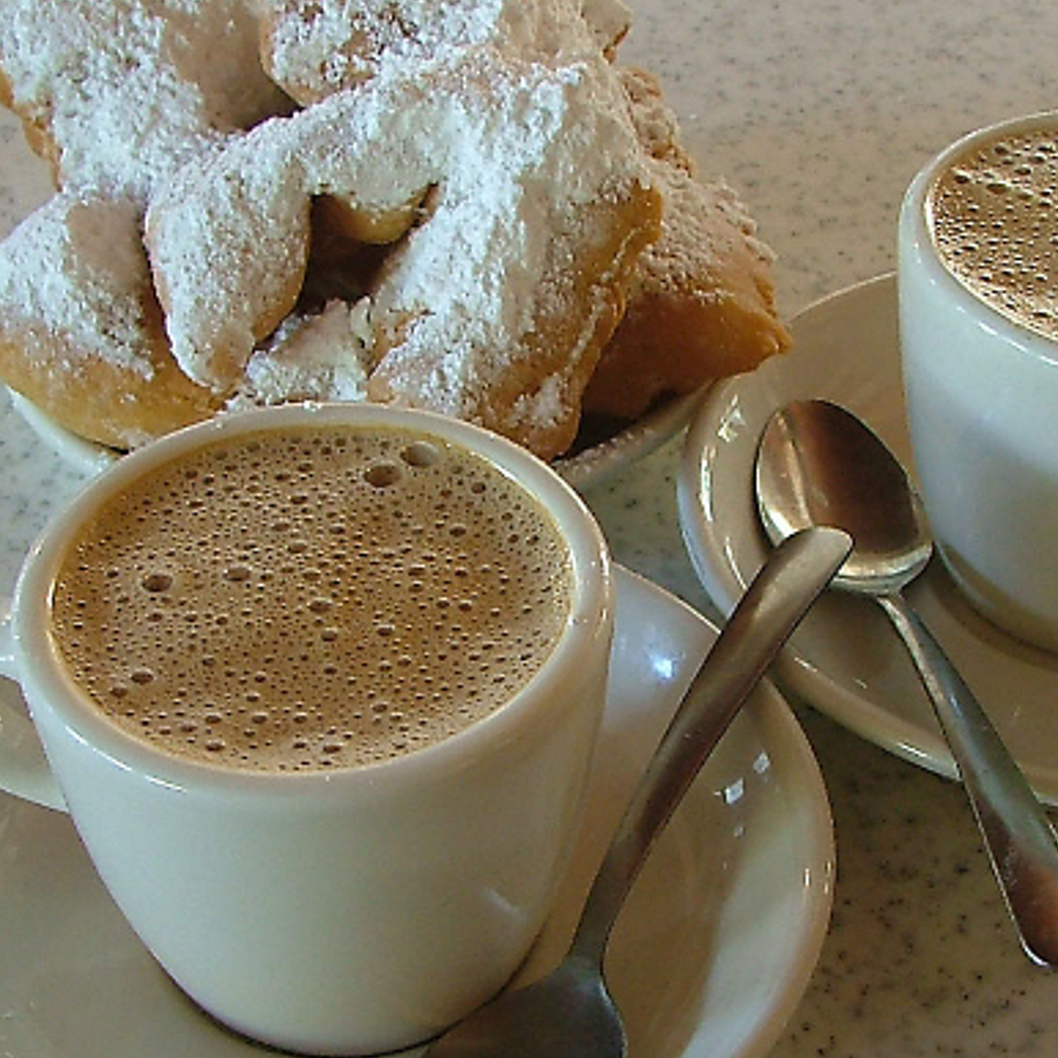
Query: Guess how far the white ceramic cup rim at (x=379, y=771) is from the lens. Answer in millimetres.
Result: 362 millimetres
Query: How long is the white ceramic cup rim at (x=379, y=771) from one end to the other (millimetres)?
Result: 87 millimetres
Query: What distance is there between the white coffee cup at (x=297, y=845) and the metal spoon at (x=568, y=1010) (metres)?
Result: 0.057 metres
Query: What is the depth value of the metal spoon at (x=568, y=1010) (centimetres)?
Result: 39.8 centimetres
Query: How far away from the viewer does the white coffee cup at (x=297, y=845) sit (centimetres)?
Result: 36.4 centimetres
